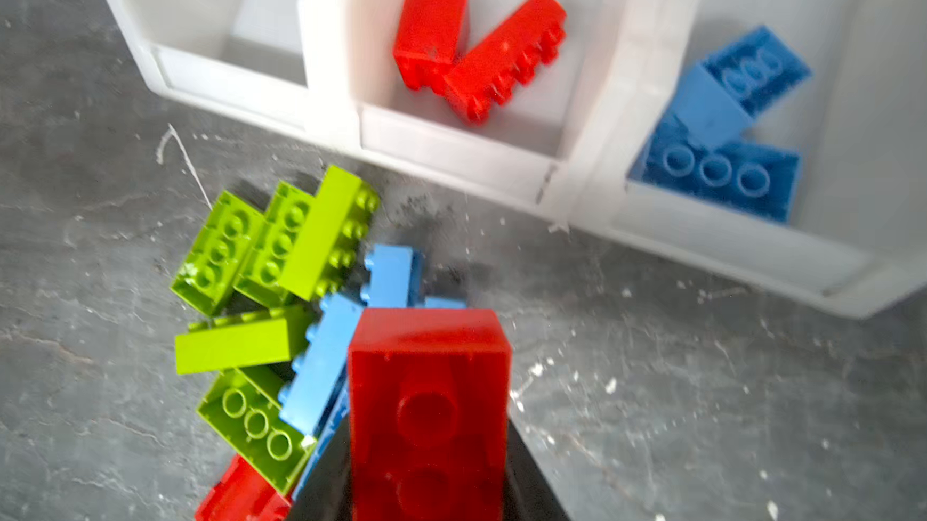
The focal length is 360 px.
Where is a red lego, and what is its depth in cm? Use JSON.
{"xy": [429, 359], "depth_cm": 7.0}
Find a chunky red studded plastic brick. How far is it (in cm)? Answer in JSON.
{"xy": [433, 21], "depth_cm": 17.9}
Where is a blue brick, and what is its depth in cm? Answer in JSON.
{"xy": [734, 83], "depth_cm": 15.1}
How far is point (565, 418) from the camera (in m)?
0.185
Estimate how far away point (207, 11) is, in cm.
21.8
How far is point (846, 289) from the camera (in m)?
0.141
